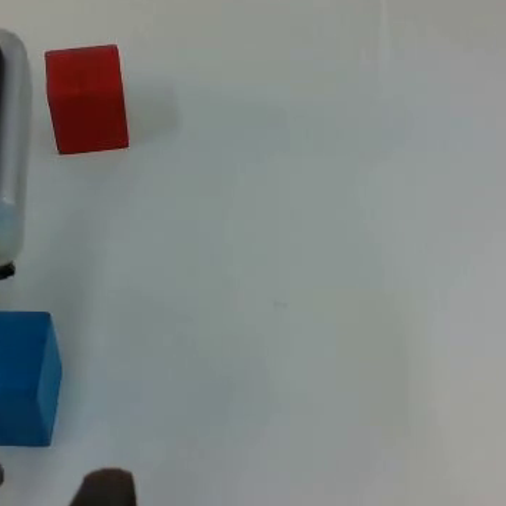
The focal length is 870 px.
With the gripper fingers opening to 30 mm, is the red cube at <87, 97> too wide to fit between them? Return a boolean. true
If the red cube at <87, 97> were picked up and set down at the blue cube at <3, 378>, which way would it have moved across the image: left or right? left
Which direction on screen, down or up, brings the blue cube at <3, 378> to the red cube at <87, 97>? up
